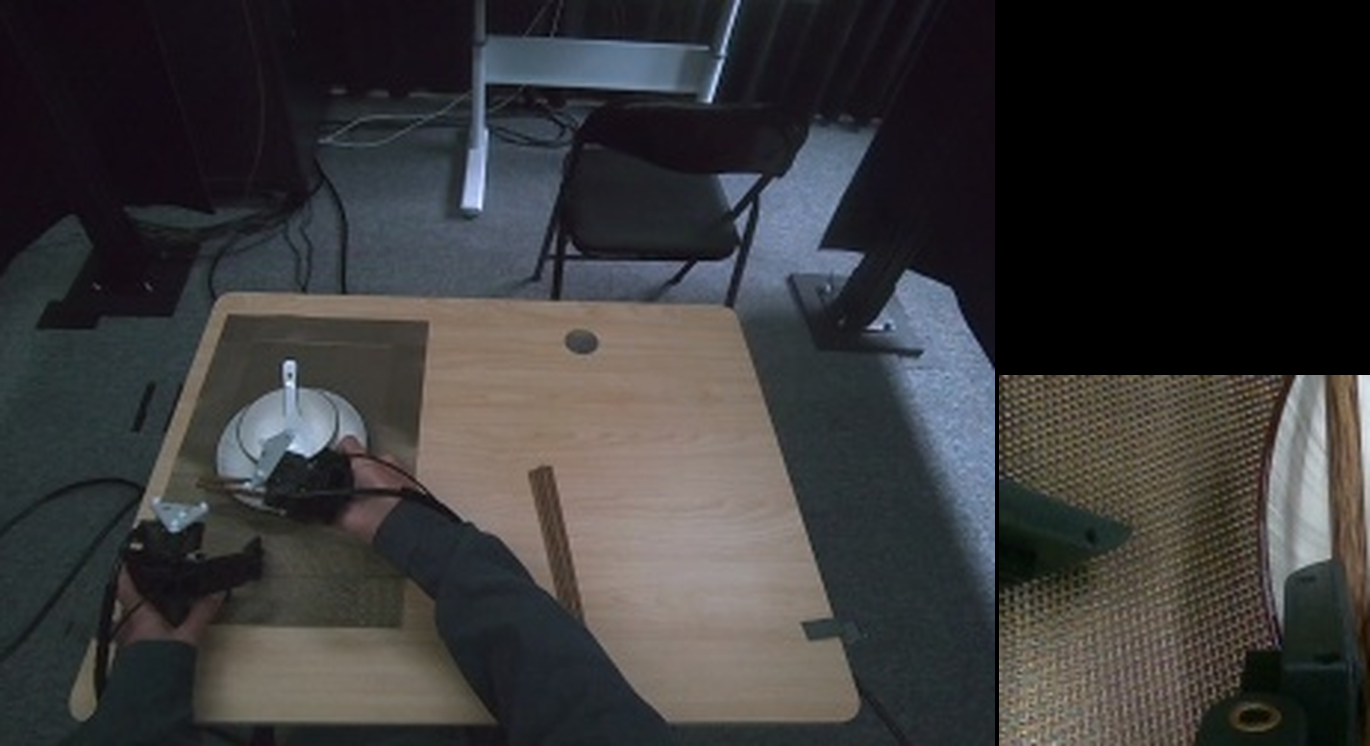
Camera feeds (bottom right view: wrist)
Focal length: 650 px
camera-to-point at x=1202, y=403 distance - 16.9 cm.
the point at x=1231, y=661 z-depth - 14.5 cm.
the point at x=1345, y=486 to the point at x=1323, y=530 straight line - 0.9 cm.
depth order the point at x=1053, y=613 vs the white plate at x=1300, y=456 - farther - The point at x=1053, y=613.
the point at x=1347, y=640 compared to the point at x=1045, y=548, nearer - The point at x=1347, y=640.
measured distance the white plate at x=1300, y=456 to the chopsticks at x=1351, y=411 - 1.3 cm.
